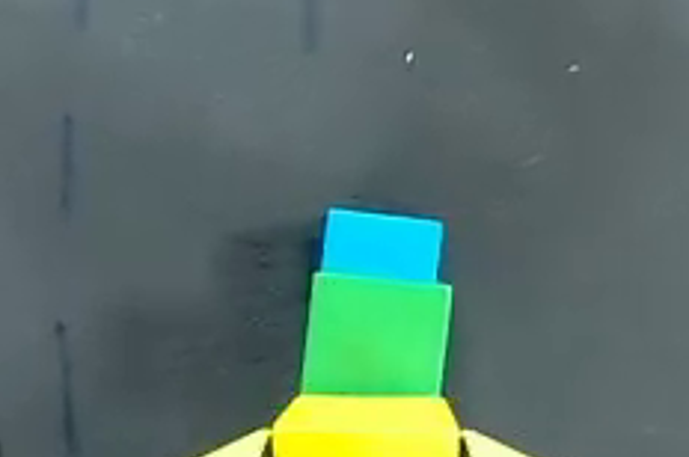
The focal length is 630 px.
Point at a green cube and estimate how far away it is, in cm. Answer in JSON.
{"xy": [378, 330], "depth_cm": 13.1}
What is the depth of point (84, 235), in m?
0.193
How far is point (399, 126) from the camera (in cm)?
19.5
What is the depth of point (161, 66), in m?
0.198
